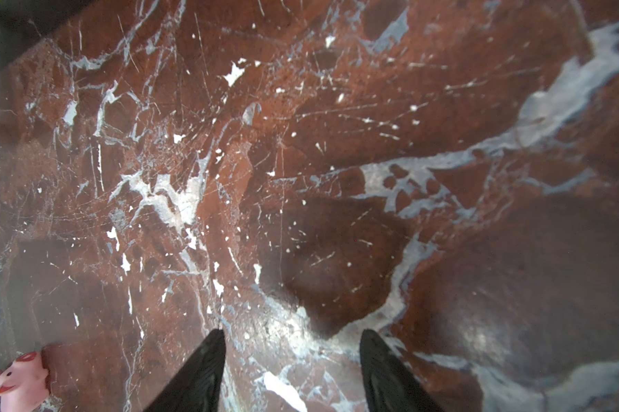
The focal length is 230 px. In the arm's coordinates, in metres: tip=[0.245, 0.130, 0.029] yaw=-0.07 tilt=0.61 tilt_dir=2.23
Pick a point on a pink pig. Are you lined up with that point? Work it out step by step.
Pink pig: at (21, 391)
Spot straight below the gripper: (305, 316)
Gap right in the image ≈ -0.248 m
Gap up in the image ≈ -0.098 m
Image right, in the arm's axes = (cos(yaw), sin(yaw)) = (cos(-0.07), sin(-0.07)) = (0.998, -0.070)
Image up, in the arm's axes = (-sin(yaw), cos(yaw)) = (0.070, 0.998)
Move = gap right * image right + gap up * image up = -0.248 * (0.998, -0.070) + (-0.098) * (0.070, 0.998) = (-0.254, -0.080) m
Goal = tip + move = (0.245, 0.130) + (-0.254, -0.080) = (-0.009, 0.050) m
Distance to move = sqrt((-0.254)^2 + (-0.080)^2) = 0.266 m
Lined up (within 0.02 m)? 0.266 >= 0.02, so no
